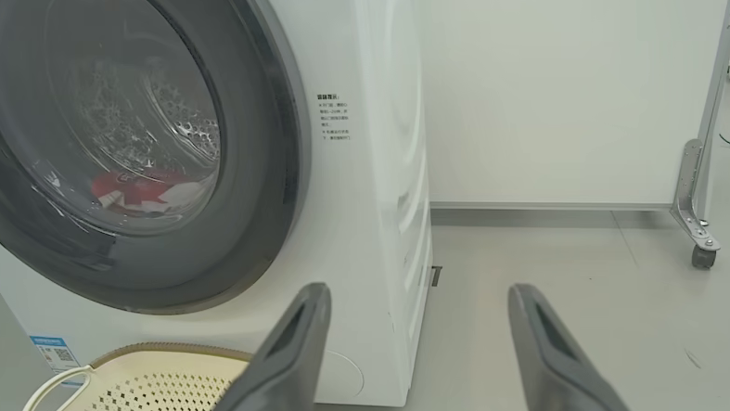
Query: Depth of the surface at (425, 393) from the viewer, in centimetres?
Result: 65.1 cm
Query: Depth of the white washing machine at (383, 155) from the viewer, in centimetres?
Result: 51.0 cm
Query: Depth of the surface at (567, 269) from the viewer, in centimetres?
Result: 92.5 cm
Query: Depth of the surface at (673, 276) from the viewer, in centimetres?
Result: 84.6 cm
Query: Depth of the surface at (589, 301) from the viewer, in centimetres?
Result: 80.9 cm
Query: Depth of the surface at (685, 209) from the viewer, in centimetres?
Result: 97.2 cm
